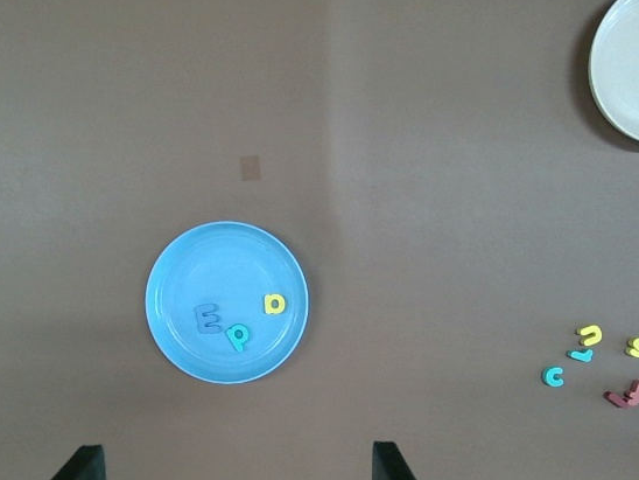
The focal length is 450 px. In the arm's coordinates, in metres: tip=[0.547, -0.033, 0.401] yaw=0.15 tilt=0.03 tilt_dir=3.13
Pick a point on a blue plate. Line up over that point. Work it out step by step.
Blue plate: pixel (208, 264)
Spot straight below the gripper: (270, 304)
Offset right in the image: about -0.075 m
Offset up in the image: about 0.051 m
Image right, in the arm's axes = (cos(yaw), sin(yaw)) = (cos(0.15), sin(0.15)) = (0.989, 0.149)
Image up, in the arm's axes = (-sin(yaw), cos(yaw)) = (-0.149, 0.989)
Move = offset right * image right + offset up * image up = -0.075 * (0.989, 0.149) + 0.051 * (-0.149, 0.989) = (-0.082, 0.039) m
New position = tip + move = (0.547, -0.033) + (-0.082, 0.039) = (0.465, 0.006) m
Length of the move = sqrt((-0.082)^2 + 0.039^2) = 0.091 m
Lined up before moving (within 0.02 m)? 0.091 >= 0.02, so no
